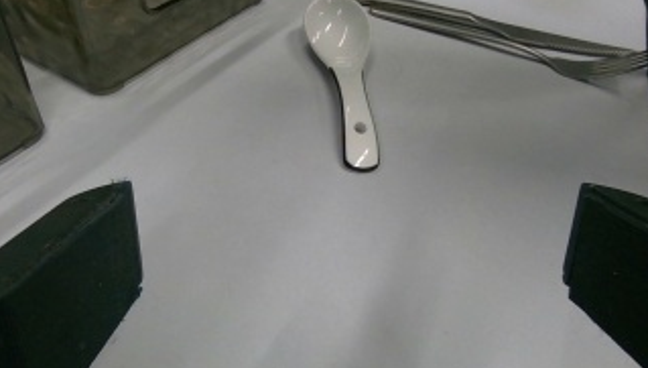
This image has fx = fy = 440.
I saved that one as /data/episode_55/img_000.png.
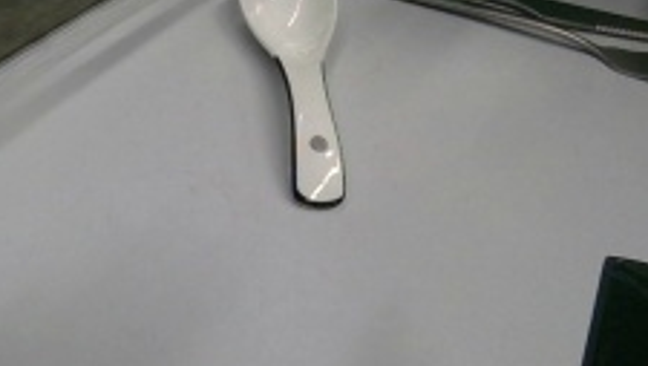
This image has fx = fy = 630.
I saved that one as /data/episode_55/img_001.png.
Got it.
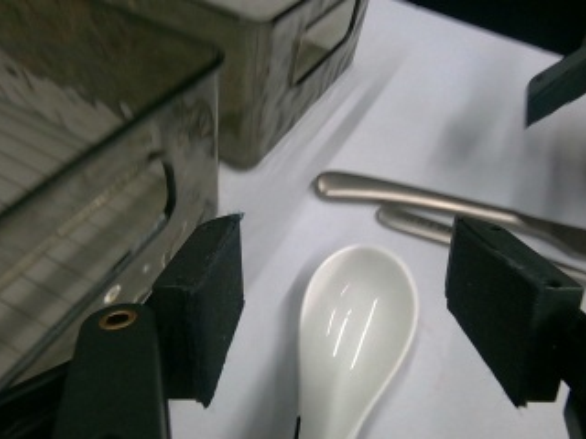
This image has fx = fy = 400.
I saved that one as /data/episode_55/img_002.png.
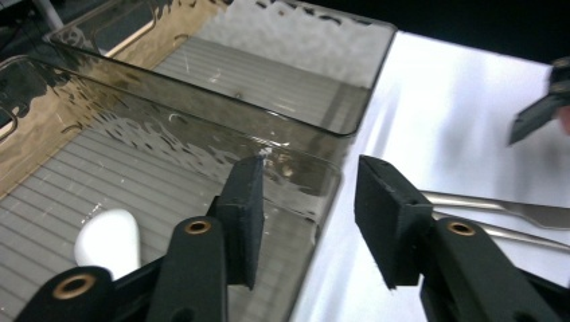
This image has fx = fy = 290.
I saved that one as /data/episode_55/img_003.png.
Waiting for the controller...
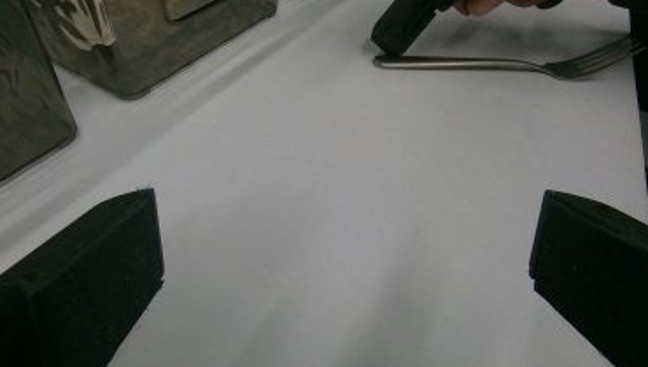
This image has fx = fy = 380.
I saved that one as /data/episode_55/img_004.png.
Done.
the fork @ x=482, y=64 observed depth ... 27.4 centimeters
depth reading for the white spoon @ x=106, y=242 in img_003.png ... 20.3 centimeters
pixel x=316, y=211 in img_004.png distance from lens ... 17.2 centimeters
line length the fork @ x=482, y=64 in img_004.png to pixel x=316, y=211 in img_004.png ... 18.3 centimeters
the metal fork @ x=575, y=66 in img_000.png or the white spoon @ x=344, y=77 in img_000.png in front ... the white spoon
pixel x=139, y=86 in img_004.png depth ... 20.5 centimeters
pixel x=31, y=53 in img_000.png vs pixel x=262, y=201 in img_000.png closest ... pixel x=262, y=201 in img_000.png
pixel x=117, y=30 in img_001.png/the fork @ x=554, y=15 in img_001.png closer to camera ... pixel x=117, y=30 in img_001.png
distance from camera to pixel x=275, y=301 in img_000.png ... 15.9 centimeters
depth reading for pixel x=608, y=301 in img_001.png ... 8.4 centimeters
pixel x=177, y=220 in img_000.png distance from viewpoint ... 17.6 centimeters
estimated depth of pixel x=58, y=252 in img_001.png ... 16.9 centimeters
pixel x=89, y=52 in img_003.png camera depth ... 22.8 centimeters
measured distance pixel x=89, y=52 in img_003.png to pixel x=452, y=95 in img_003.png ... 35.3 centimeters
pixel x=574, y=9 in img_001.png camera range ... 33.9 centimeters
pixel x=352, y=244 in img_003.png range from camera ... 22.1 centimeters
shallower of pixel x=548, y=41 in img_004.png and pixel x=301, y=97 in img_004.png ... pixel x=301, y=97 in img_004.png
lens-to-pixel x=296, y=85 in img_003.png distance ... 32.9 centimeters
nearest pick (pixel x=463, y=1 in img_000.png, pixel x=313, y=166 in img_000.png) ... pixel x=313, y=166 in img_000.png
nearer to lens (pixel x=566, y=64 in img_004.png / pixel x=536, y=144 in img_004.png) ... pixel x=536, y=144 in img_004.png
